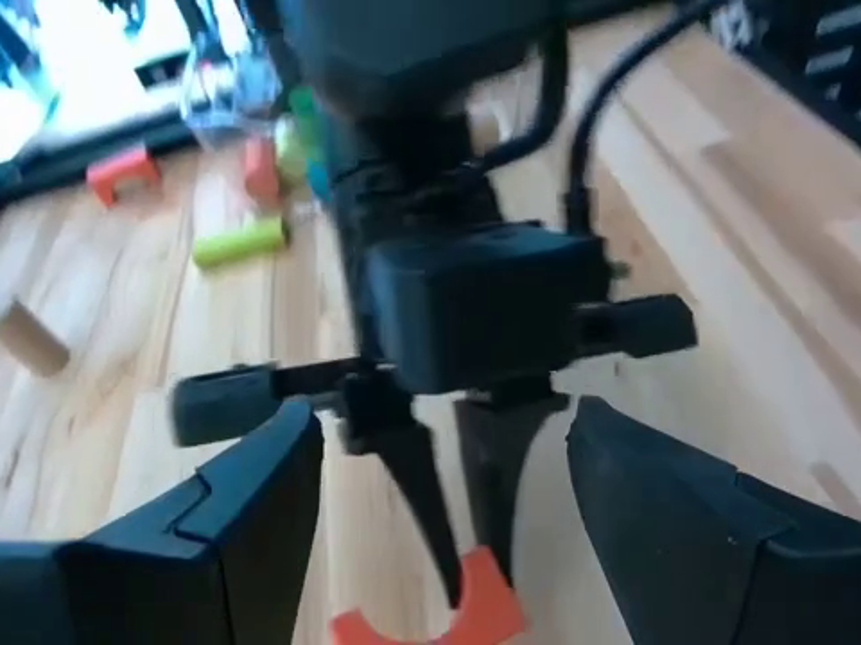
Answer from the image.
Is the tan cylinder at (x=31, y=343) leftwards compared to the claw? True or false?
True
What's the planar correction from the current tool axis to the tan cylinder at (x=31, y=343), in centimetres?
Left 26.7 centimetres and down 9.5 centimetres
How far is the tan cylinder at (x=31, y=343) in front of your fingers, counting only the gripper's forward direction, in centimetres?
28.6 centimetres
